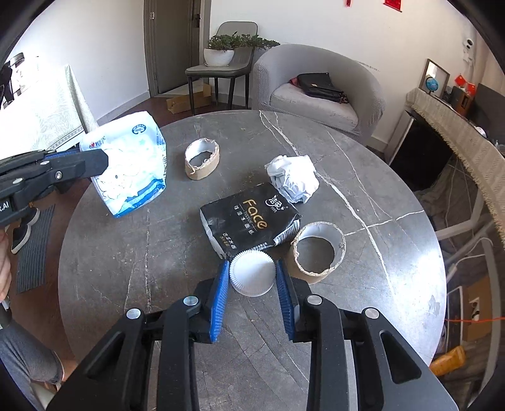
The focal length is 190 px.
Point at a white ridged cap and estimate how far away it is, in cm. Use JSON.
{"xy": [252, 275], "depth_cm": 11.9}
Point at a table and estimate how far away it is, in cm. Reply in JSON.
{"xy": [126, 269], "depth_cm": 13.6}
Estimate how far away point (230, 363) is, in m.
0.102
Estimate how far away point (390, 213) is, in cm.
20.0
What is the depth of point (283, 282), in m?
0.095
